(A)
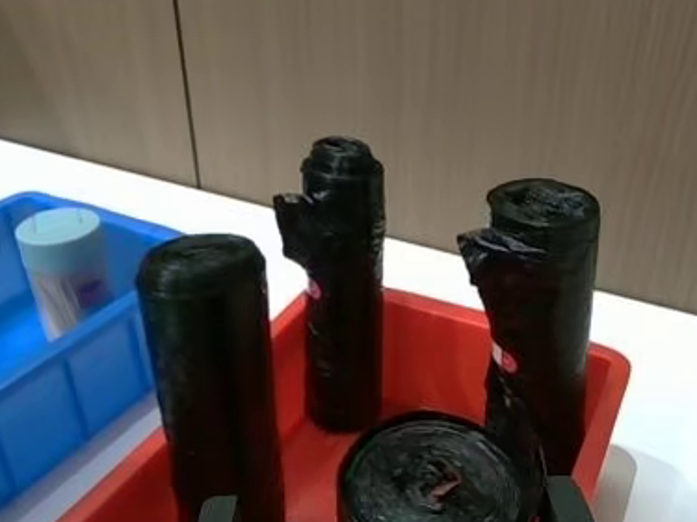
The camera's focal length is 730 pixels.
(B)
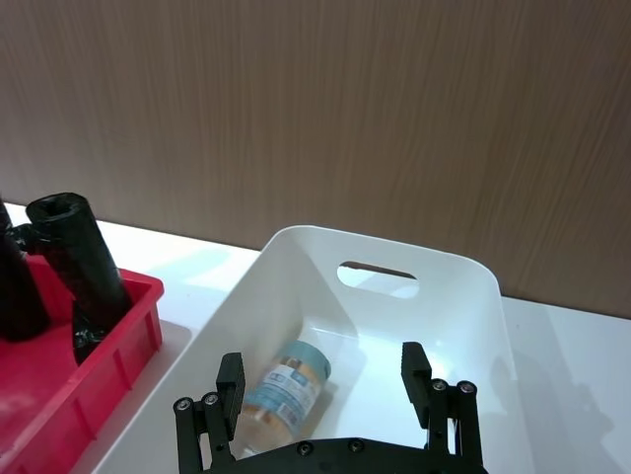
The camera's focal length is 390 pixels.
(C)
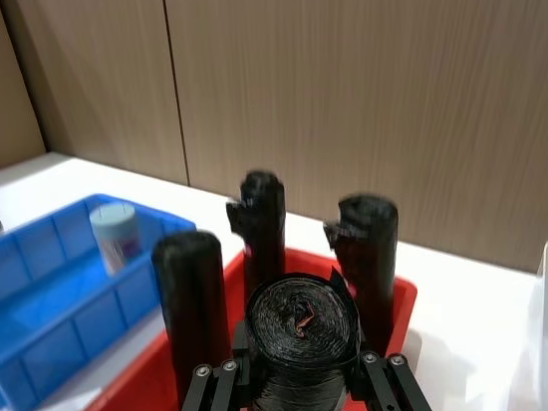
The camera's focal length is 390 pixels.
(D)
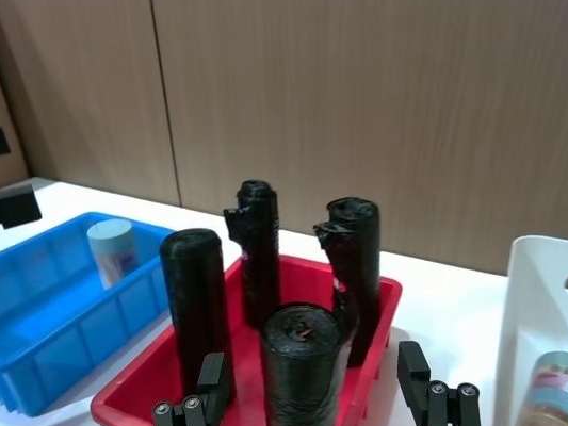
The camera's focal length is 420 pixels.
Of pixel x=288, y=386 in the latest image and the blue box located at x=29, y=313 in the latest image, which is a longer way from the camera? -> the blue box located at x=29, y=313 in the latest image
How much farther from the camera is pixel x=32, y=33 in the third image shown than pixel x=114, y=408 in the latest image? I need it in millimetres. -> 445 millimeters
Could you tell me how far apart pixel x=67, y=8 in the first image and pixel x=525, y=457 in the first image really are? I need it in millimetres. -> 665 millimeters
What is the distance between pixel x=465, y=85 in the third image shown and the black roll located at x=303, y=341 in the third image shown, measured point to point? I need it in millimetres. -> 401 millimeters
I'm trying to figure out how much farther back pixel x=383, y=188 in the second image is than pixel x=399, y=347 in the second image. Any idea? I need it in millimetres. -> 60 millimeters
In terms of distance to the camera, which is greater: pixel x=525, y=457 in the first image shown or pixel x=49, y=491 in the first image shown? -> pixel x=49, y=491 in the first image shown
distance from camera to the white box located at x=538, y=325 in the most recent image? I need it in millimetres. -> 428 millimeters
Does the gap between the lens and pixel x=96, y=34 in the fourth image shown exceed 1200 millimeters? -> no
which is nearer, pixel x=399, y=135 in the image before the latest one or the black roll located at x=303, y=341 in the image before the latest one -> the black roll located at x=303, y=341 in the image before the latest one
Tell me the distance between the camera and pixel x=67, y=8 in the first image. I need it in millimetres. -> 690 millimeters
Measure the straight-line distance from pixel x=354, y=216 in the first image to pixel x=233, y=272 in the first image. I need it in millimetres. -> 105 millimeters
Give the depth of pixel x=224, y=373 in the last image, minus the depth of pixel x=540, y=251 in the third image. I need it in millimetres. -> -312 millimeters
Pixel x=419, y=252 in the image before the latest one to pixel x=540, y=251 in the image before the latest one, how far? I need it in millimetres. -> 141 millimeters
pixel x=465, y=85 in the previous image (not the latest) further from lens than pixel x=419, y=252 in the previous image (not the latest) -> no
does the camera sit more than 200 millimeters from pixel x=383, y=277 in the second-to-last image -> yes
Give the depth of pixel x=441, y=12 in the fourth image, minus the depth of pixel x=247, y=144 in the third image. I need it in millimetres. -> -148 millimeters
